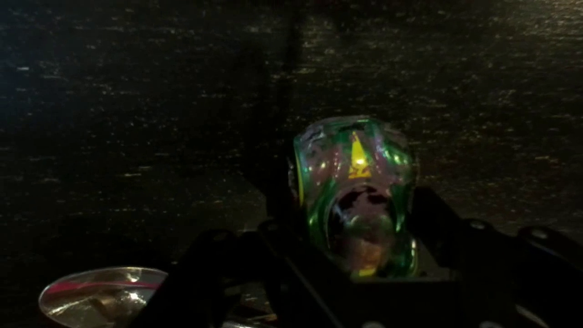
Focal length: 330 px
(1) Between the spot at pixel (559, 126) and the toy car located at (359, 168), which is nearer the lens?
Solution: the toy car located at (359, 168)
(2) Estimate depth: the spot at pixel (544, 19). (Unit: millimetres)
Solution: 181 millimetres
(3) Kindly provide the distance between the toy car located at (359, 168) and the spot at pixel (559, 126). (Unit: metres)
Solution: 0.146 metres
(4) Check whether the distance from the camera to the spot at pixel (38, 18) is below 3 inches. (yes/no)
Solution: no
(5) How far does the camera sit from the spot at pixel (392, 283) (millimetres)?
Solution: 96 millimetres
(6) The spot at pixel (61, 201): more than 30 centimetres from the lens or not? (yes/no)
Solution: no
